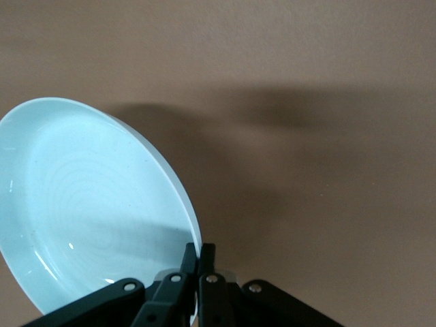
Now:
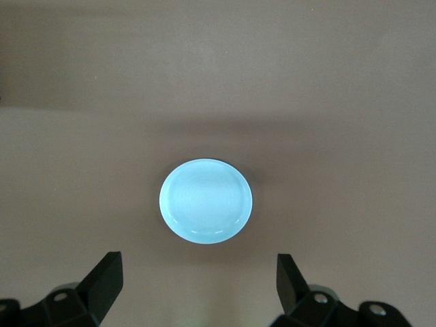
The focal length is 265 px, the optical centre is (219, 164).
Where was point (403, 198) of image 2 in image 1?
out of view
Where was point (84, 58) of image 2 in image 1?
out of view
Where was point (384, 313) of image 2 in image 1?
on the gripper
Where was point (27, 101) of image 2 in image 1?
out of view
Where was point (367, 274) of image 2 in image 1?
out of view
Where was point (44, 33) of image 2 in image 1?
out of view
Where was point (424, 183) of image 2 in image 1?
out of view
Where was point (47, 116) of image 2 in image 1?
out of view
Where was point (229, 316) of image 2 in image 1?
out of view
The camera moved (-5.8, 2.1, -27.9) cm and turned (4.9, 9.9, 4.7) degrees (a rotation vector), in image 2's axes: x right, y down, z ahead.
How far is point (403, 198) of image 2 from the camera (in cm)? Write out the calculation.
Same point in image 1: out of view, so can't triangulate
Depth by eye ≈ 54.1 cm
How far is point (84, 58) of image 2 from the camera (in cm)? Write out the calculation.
Same point in image 1: out of view, so can't triangulate
Depth by eye ≈ 46.6 cm
